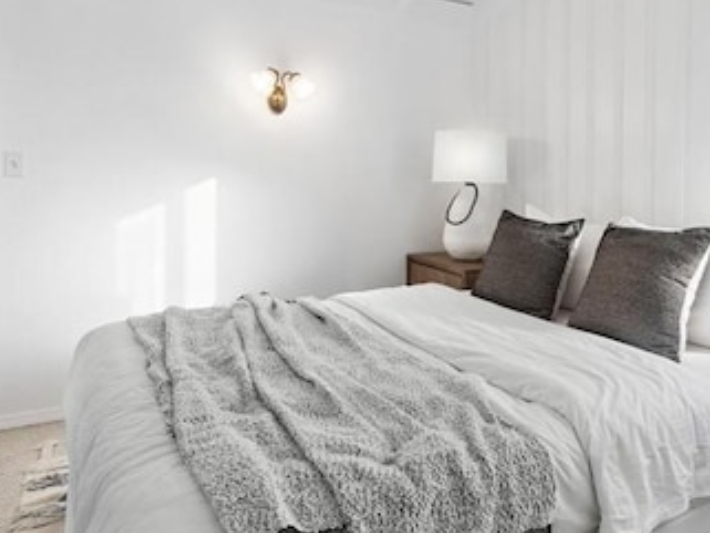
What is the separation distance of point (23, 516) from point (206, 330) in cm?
100

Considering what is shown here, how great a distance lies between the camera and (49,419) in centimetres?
352

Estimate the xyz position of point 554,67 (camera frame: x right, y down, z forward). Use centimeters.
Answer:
(110, -110, 333)

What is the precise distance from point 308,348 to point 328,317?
0.84ft

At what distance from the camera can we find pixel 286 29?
361 centimetres

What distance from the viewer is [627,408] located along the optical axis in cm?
157

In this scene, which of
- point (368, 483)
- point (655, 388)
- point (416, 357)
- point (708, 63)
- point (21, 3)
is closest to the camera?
point (368, 483)

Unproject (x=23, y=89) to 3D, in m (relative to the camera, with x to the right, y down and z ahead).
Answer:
(-1.51, -0.84, 3.22)

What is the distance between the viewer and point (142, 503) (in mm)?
1300

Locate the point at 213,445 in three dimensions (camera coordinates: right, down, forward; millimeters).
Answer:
(-270, 352, 1427)

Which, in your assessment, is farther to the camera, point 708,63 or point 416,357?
point 708,63

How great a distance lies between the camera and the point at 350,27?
3743mm

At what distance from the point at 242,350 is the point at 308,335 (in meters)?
0.30

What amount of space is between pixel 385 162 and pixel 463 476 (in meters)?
2.88

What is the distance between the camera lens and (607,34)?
2.94 metres

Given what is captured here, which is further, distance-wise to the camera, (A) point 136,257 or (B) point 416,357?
(A) point 136,257

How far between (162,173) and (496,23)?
2126mm

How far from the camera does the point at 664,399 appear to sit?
63.9 inches

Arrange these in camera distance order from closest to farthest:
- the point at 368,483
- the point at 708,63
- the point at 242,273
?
1. the point at 368,483
2. the point at 708,63
3. the point at 242,273

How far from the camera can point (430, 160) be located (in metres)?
4.09

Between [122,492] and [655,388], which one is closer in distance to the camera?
[122,492]

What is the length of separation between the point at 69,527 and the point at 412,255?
2.63 metres

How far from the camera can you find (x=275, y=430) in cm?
151
